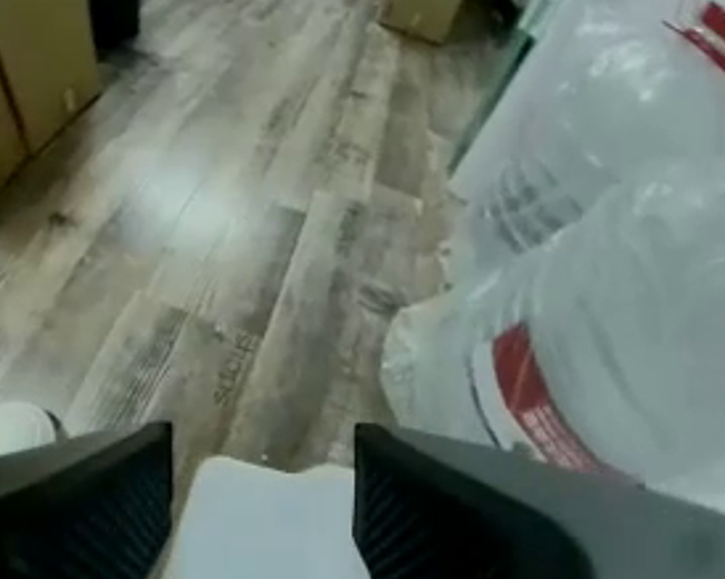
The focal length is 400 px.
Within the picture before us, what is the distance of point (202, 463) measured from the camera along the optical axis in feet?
1.435

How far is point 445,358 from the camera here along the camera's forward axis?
48.8 cm

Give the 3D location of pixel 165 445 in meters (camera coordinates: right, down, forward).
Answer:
(-0.048, 0.041, 0.091)

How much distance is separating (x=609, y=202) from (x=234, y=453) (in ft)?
1.554

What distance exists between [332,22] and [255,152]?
69.5 cm

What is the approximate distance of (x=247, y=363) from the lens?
51.6 cm

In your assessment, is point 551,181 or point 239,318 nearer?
point 551,181

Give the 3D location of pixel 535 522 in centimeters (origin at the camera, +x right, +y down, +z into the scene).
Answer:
(2.7, 3.5, 5.7)

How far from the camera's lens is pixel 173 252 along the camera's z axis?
1.812 ft

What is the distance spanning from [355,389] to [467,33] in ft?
4.549

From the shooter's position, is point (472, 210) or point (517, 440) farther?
point (472, 210)

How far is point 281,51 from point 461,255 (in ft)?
2.353

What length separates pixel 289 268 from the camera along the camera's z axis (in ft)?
1.996

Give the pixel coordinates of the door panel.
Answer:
[273, 559]

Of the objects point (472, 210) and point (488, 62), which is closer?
point (472, 210)

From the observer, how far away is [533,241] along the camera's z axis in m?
0.515

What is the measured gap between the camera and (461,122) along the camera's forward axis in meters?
0.966

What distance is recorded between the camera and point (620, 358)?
283 millimetres
